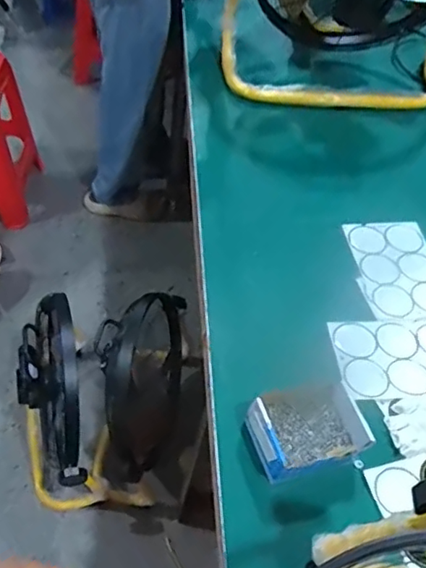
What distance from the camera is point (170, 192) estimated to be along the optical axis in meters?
2.031

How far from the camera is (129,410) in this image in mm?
1391

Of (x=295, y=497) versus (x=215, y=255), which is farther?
(x=215, y=255)

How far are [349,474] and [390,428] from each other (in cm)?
10.1

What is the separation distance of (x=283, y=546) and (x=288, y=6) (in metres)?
1.083

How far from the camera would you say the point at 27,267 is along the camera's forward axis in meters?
1.930

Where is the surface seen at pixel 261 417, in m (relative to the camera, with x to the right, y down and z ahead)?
(0.064, 0.181, 0.725)

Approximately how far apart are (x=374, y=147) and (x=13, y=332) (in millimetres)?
1097

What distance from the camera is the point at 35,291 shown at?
69.77 inches

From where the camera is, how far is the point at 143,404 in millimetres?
1397

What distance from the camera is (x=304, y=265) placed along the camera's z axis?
101.3 cm

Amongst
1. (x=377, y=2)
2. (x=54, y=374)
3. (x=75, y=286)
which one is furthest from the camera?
(x=75, y=286)

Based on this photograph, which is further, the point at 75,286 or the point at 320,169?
the point at 75,286

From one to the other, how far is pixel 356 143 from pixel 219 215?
36.3cm

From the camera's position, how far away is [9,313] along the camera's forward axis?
5.456ft

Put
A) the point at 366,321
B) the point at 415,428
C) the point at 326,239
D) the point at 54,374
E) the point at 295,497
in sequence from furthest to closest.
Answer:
the point at 54,374 → the point at 326,239 → the point at 366,321 → the point at 415,428 → the point at 295,497

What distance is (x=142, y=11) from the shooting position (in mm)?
1372

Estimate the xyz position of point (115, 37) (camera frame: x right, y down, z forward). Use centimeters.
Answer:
(-25.0, -59.8, 146.5)

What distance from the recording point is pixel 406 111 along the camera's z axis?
1.312m

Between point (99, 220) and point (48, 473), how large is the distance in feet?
3.160

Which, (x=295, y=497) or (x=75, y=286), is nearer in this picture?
(x=295, y=497)

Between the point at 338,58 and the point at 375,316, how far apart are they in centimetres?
71.1

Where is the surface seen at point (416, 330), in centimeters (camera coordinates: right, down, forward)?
(32.6, 8.2, 93.0)
